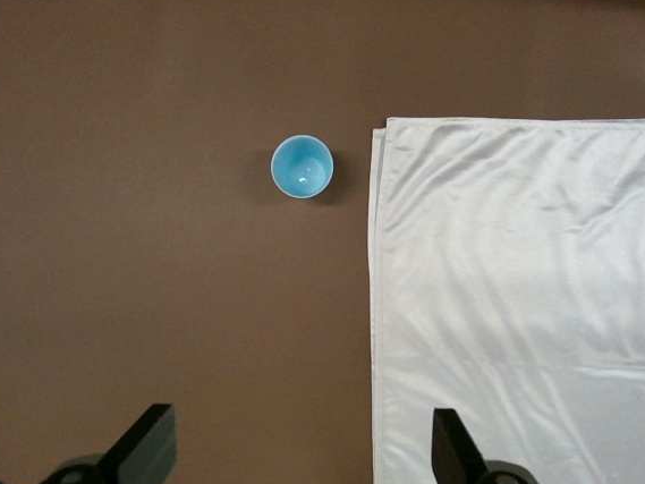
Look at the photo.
Jaw opening for the blue cup? Reply in plain English.
The blue cup measures 7.9 centimetres across.

If I'm looking through this camera, how far away is the blue cup? Reply in plain English.
Judging by eye, the blue cup is 60.6 centimetres from the camera.

camera to the cloth distance pls
Reply in plain English.
Seen from the camera, the cloth lies at a depth of 61.8 centimetres.

